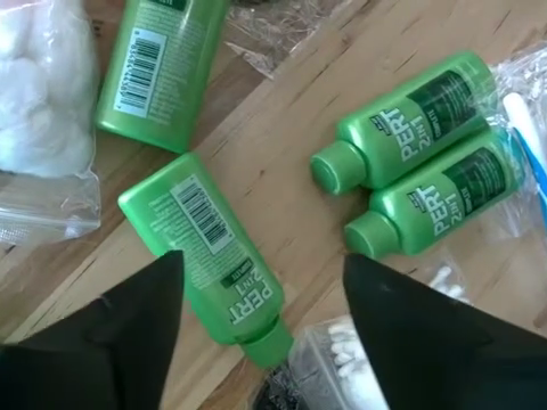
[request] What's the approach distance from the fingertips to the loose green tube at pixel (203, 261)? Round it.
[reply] 4 cm
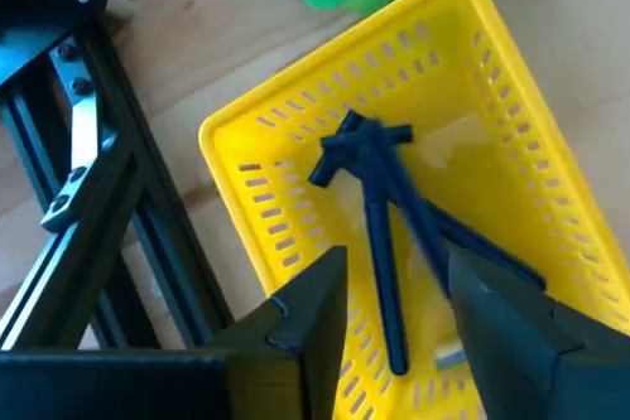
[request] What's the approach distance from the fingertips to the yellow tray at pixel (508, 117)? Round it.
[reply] 6 cm
